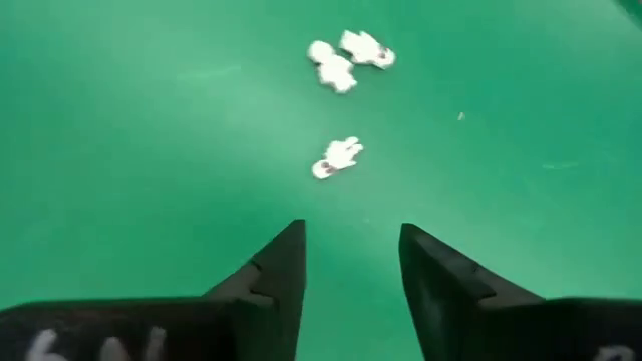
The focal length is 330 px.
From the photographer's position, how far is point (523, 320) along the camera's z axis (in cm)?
4.7

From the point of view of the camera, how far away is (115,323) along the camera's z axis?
0.117 feet

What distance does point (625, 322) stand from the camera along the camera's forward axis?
1.36 inches

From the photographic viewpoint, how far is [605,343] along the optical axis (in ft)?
0.117

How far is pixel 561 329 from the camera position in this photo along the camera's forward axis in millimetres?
40

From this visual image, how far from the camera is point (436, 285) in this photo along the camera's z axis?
0.243 feet

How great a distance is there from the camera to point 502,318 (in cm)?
5.2

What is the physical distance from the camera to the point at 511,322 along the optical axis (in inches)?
1.94
